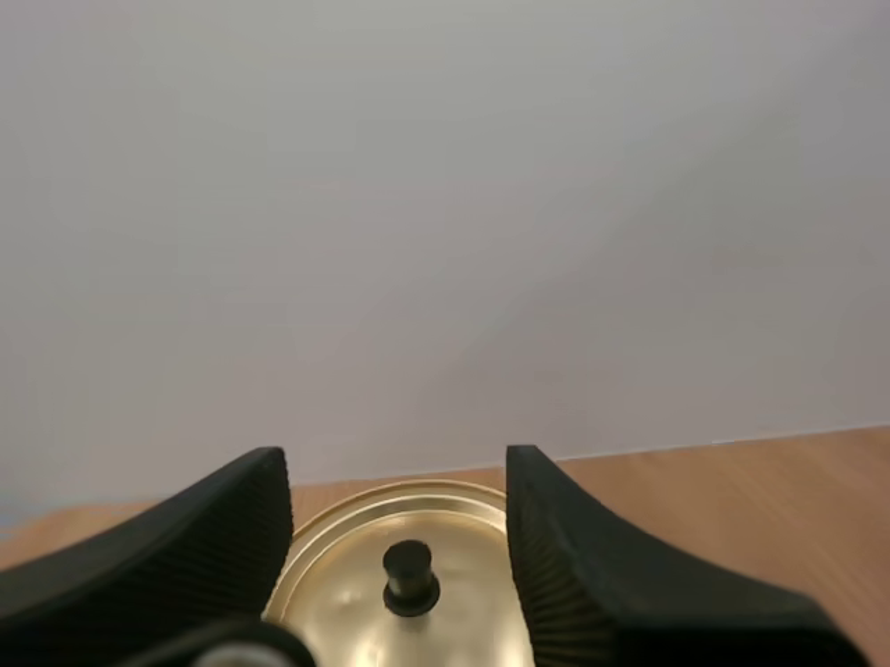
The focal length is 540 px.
how big is the black knob at pixel (412, 584) lengthwise
Report lengths in cm.
=> 3.2cm.
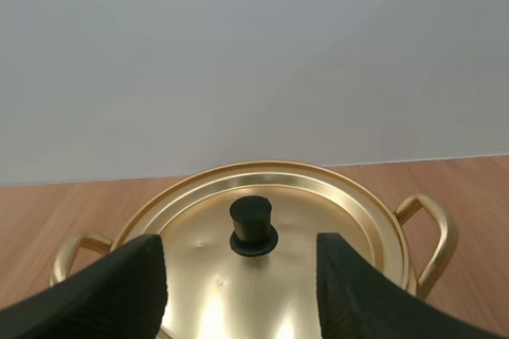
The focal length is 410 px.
how big is the lid knob at pixel (254, 237) lengthwise
Report lengths in cm.
=> 3.2cm.
